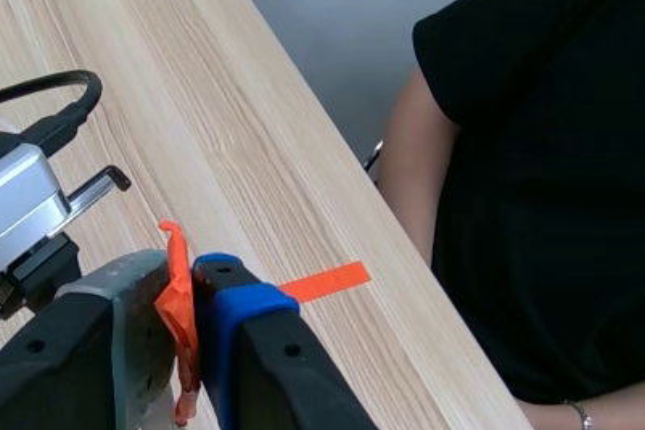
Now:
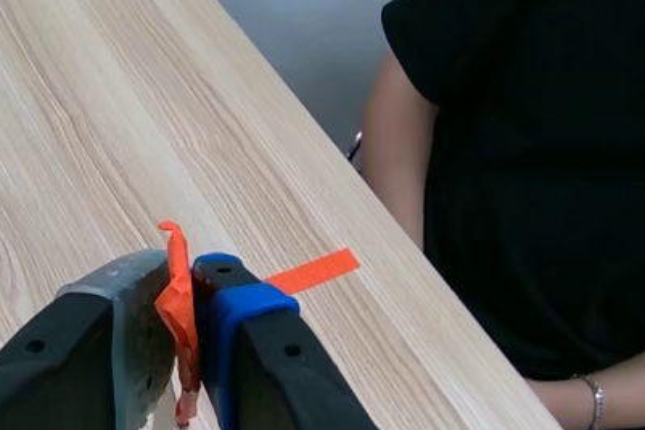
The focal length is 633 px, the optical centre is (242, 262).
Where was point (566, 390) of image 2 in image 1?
[556, 415]
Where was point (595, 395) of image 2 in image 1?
[584, 422]
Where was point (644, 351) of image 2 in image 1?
[635, 384]
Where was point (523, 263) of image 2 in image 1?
[527, 288]
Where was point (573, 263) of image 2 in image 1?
[575, 293]
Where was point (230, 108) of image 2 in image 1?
[258, 113]
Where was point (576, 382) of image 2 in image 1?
[566, 408]
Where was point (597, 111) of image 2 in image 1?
[614, 149]
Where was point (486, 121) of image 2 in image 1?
[505, 146]
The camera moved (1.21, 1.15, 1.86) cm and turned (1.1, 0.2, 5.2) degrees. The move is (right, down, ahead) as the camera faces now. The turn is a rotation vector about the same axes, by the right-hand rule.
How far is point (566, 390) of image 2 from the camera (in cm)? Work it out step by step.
Same point in image 1: (556, 415)
Lens distortion: small
Corrected for the turn = (556, 415) rotated by (-1.1, -0.2, -5.2) degrees = (568, 398)
Disparity in y = 398 - 390 = 8 px, too small to triangulate
Estimated depth ≈ 63.3 cm
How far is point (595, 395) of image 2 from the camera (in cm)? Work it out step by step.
Same point in image 1: (584, 422)
Lens distortion: small
Corrected for the turn = (584, 422) rotated by (-1.1, -0.2, -5.2) degrees = (596, 403)
Disparity in y = 403 - 395 = 8 px, too small to triangulate
Estimated depth ≈ 62.8 cm
